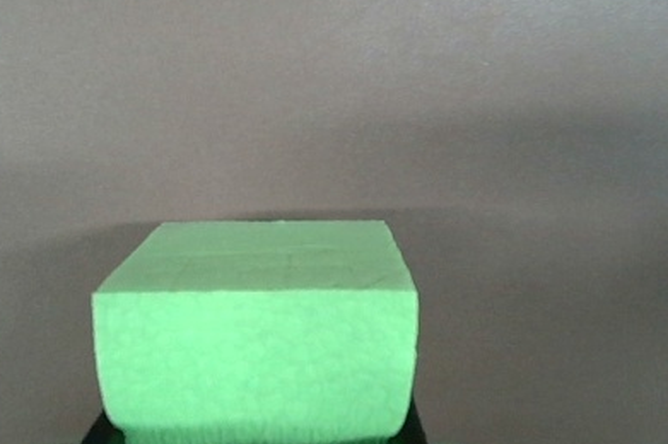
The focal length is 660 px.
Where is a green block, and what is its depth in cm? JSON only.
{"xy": [255, 344], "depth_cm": 12.4}
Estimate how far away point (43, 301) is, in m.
0.209
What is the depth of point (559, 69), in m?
0.225
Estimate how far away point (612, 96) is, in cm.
22.9
